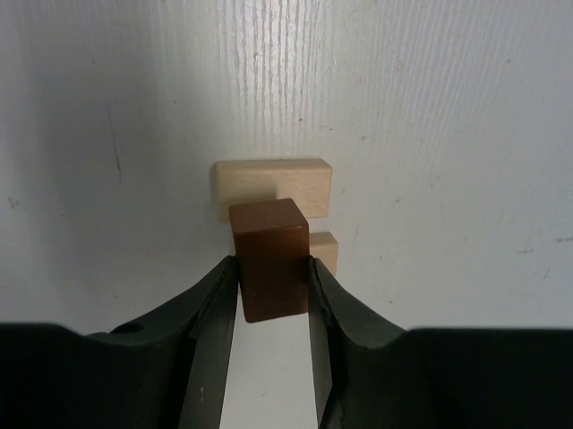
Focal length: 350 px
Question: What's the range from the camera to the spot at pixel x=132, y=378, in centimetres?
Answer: ~4 cm

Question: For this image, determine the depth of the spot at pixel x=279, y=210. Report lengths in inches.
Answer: ~6 in

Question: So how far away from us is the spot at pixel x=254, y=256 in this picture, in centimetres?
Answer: ~14 cm

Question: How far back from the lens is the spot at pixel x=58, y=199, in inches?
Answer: ~7 in

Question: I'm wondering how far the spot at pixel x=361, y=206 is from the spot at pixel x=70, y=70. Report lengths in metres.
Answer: ~0.16 m

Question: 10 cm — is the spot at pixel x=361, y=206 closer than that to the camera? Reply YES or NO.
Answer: NO

